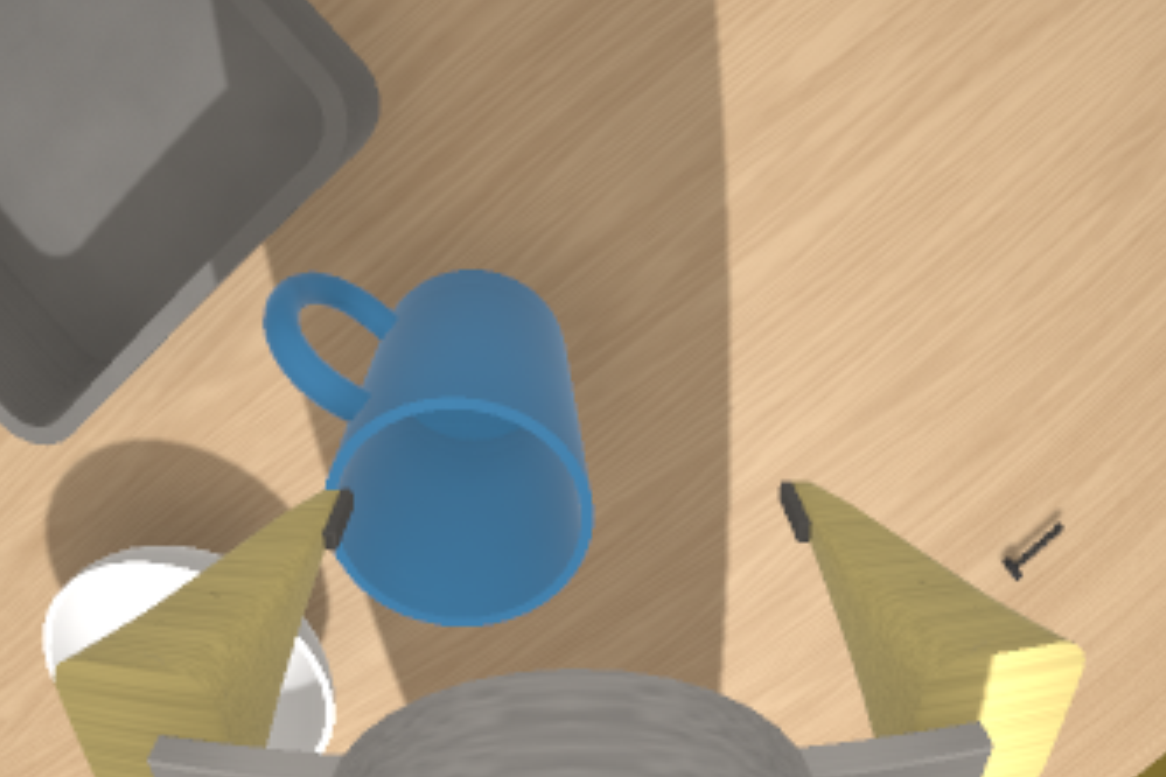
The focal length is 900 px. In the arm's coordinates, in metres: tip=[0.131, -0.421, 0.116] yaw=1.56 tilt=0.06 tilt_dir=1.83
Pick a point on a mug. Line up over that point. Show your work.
Mug: pixel (449, 477)
Where the gripper would land: (540, 288)
Error right in the picture ≈ -0.032 m
Error up in the picture ≈ -0.054 m
Picture right, in the arm's axes = (cos(yaw), sin(yaw)) = (cos(1.56), sin(1.56)) = (0.011, 1.000)
Picture up, in the arm's axes = (-sin(yaw), cos(yaw)) = (-1.000, 0.011)
Move = error right * picture right + error up * picture up = -0.032 * (0.011, 1.000) + (-0.054) * (-1.000, 0.011) = (0.054, -0.033) m
New position = tip + move = (0.131, -0.421) + (0.054, -0.033) = (0.185, -0.454) m
Distance to move = sqrt(0.054^2 + (-0.033)^2) = 0.063 m
Lined up to begin with (within 0.02 m)? 0.063 >= 0.02, so no
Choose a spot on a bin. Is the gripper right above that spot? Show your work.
Bin: pixel (61, 99)
Where the gripper would land: (540, 288)
Error right in the picture ≈ -0.171 m
Error up in the picture ≈ 0.076 m
Picture right, in the arm's axes = (cos(yaw), sin(yaw)) = (cos(1.56), sin(1.56)) = (0.011, 1.000)
Picture up, in the arm's axes = (-sin(yaw), cos(yaw)) = (-1.000, 0.011)
Move = error right * picture right + error up * picture up = -0.171 * (0.011, 1.000) + 0.076 * (-1.000, 0.011) = (-0.078, -0.170) m
New position = tip + move = (0.131, -0.421) + (-0.078, -0.170) = (0.053, -0.591) m
Distance to move = sqrt((-0.078)^2 + (-0.170)^2) = 0.187 m
Lined up (within 0.02 m)? 0.187 >= 0.02, so no
